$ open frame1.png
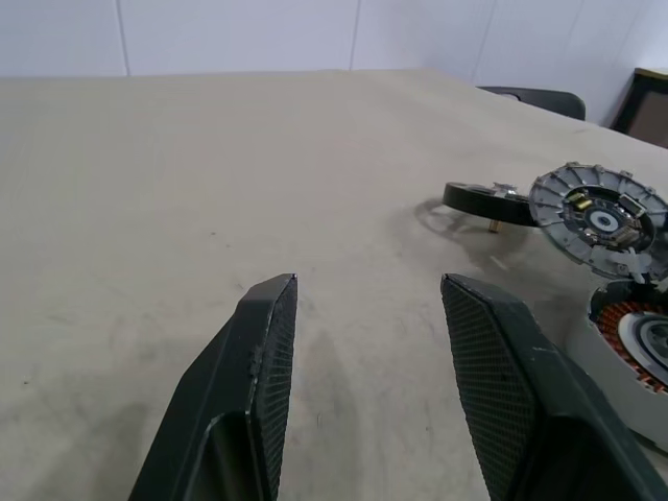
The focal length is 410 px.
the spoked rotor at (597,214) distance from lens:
23cm
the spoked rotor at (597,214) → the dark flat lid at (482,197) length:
6cm
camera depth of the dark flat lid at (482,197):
26cm
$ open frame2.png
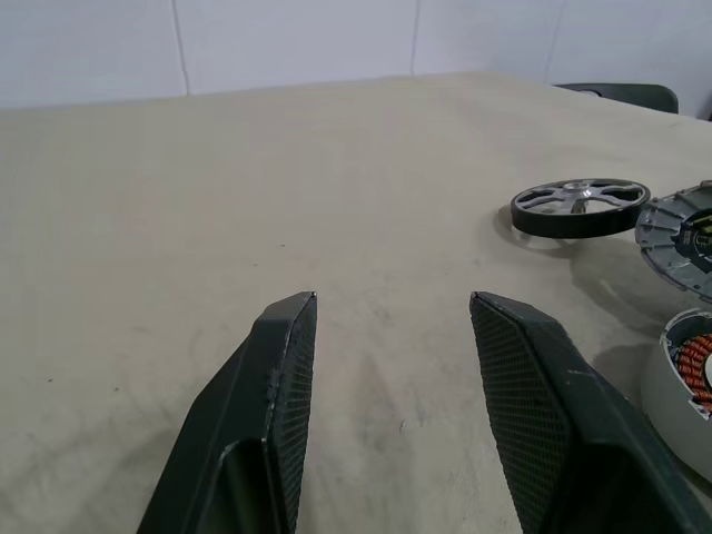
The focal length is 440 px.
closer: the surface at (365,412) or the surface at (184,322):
the surface at (365,412)
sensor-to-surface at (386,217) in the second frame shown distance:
31cm
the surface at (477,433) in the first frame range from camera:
8cm
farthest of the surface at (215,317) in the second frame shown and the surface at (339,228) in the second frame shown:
the surface at (339,228) in the second frame shown
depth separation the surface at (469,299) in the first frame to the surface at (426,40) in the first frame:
72cm
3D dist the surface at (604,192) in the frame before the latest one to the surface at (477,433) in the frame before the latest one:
22cm
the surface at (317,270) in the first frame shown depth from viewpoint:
23cm
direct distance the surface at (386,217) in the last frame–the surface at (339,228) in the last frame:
4cm
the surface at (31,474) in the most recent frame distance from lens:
15cm
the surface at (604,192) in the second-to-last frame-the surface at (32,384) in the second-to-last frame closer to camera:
the surface at (32,384) in the second-to-last frame
